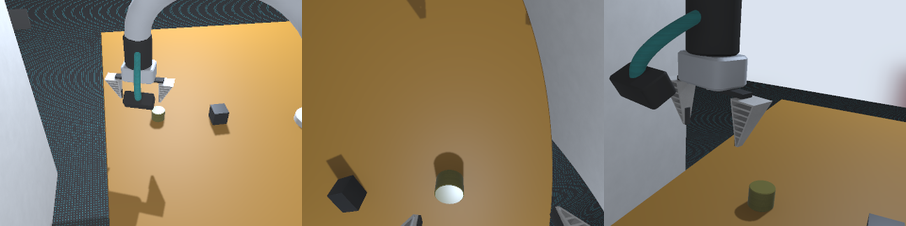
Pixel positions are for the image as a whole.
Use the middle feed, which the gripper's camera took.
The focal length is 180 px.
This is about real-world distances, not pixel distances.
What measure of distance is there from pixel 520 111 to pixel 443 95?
91 mm

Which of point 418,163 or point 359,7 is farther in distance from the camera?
point 418,163

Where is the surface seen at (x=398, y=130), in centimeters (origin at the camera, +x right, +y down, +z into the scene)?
(-6.7, 2.1, 21.4)

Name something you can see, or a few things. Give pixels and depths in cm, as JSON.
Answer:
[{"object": "block", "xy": [347, 194], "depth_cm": 21.6}, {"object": "cylinder", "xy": [449, 187], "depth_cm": 20.8}]

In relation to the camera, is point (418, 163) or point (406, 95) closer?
point (406, 95)

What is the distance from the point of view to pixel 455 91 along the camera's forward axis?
0.196 metres

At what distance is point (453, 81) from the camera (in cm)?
19.2

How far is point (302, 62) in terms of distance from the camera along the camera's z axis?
0.179 metres

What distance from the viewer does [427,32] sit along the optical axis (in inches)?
6.80

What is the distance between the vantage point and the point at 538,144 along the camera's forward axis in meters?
0.218

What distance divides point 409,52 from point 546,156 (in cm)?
22.3

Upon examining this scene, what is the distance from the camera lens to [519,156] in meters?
0.225

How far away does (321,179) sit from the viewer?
25.5 cm

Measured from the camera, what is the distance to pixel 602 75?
1.460 ft

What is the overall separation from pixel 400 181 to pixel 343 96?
0.147 m

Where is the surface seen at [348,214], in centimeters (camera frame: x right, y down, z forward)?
(-22.4, 20.8, 29.1)

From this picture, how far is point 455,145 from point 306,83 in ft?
0.738
